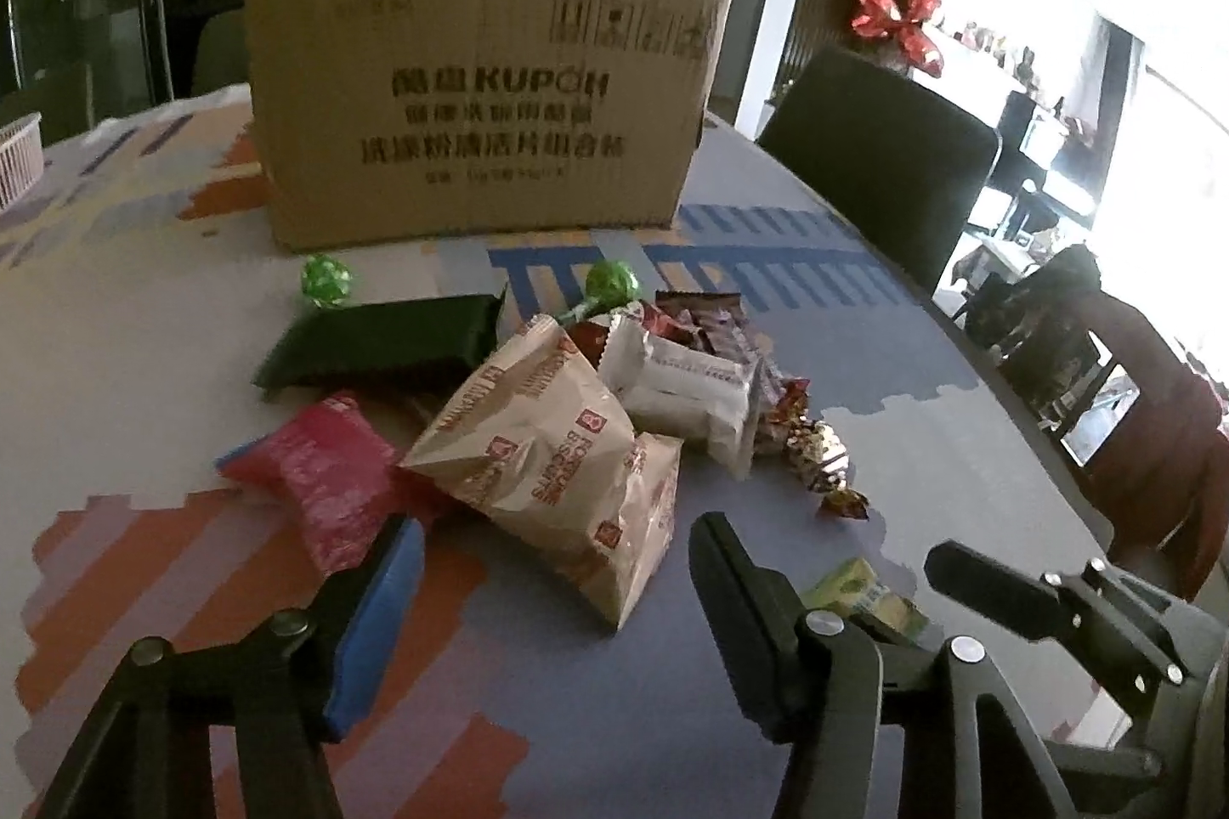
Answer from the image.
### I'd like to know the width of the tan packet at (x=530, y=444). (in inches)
I'd estimate 1.8 in.

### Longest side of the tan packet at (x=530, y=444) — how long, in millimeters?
It measures roughly 78 mm.

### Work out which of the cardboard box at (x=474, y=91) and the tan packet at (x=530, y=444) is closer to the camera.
The tan packet sits closer.

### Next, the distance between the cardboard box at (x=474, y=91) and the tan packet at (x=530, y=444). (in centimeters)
approx 17.2 cm

